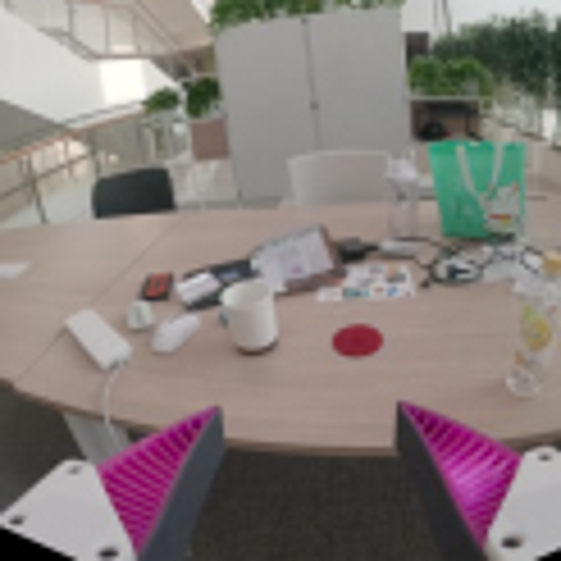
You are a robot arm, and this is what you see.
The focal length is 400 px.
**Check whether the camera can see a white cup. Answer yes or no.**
Yes

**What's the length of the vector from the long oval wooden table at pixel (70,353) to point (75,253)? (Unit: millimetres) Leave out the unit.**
665

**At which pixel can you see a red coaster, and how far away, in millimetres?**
(362,339), 695 mm

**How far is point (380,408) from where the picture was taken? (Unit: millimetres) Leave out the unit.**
551

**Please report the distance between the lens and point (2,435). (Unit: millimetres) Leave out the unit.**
1522

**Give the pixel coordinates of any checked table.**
Not in the image

